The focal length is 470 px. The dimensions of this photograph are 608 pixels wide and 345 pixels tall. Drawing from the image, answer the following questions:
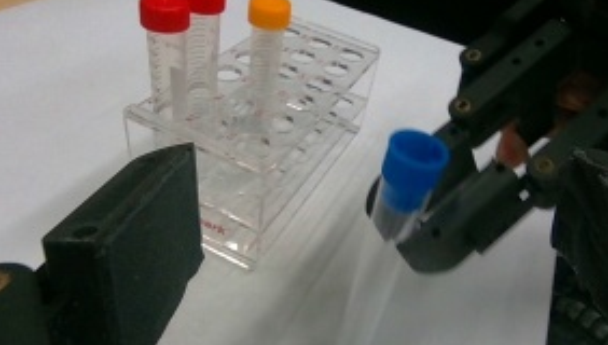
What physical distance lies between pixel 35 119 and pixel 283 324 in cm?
22.4

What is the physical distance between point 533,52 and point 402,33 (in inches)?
14.87

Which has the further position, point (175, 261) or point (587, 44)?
point (587, 44)

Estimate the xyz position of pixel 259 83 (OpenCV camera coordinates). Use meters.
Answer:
(-0.024, -0.050, 0.263)

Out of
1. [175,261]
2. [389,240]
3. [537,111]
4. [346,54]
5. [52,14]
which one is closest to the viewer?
[175,261]

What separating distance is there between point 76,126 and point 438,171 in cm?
28.1

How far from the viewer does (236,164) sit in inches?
8.43

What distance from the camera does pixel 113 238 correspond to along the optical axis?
73 millimetres

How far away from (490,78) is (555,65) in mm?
25

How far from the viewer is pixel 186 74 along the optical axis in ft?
0.732

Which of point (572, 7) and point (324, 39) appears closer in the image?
point (572, 7)

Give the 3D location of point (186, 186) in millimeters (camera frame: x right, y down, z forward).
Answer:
(-24, 3, 98)

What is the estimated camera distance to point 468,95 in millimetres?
157

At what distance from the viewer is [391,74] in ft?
1.447

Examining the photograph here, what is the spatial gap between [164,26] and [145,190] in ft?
0.447

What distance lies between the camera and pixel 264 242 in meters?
0.271

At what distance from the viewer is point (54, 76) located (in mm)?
367

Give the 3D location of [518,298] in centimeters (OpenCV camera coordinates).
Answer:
(12.2, 7.2, 26.1)

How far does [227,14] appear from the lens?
48.9 centimetres

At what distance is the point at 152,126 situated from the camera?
0.227 metres

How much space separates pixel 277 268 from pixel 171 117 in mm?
98

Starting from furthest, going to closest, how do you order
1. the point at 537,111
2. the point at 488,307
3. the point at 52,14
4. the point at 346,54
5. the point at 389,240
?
the point at 52,14 > the point at 346,54 > the point at 488,307 > the point at 537,111 > the point at 389,240

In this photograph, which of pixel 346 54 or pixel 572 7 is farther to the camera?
pixel 346 54
